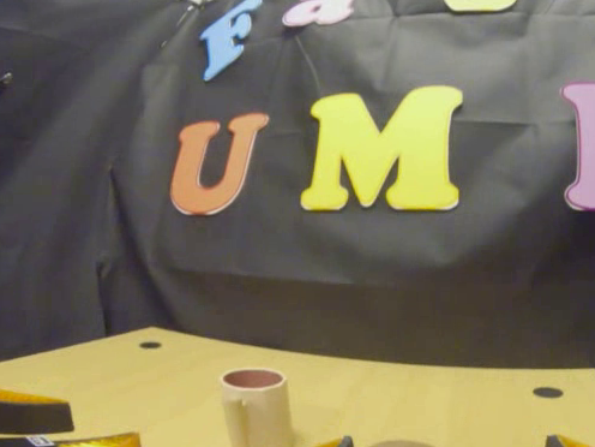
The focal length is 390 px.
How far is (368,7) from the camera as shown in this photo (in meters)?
0.95

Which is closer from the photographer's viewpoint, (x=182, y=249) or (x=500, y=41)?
(x=500, y=41)

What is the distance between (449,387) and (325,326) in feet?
1.03

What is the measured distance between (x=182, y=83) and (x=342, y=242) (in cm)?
98.4

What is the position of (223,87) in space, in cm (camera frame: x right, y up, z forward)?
(-27.4, 48.1, 114.6)

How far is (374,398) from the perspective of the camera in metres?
0.50

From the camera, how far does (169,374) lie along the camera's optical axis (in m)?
0.62

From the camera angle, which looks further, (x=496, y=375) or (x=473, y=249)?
(x=473, y=249)

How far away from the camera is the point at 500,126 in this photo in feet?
2.19

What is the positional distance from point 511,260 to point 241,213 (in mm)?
631

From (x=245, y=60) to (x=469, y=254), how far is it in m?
0.97

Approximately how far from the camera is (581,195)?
1.766 ft

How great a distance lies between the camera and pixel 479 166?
0.67m

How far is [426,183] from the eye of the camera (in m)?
0.72

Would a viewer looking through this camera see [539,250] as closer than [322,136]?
Yes

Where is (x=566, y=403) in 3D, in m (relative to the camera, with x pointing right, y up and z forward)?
(0.363, -0.293, 0.386)

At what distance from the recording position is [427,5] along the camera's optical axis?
849 millimetres
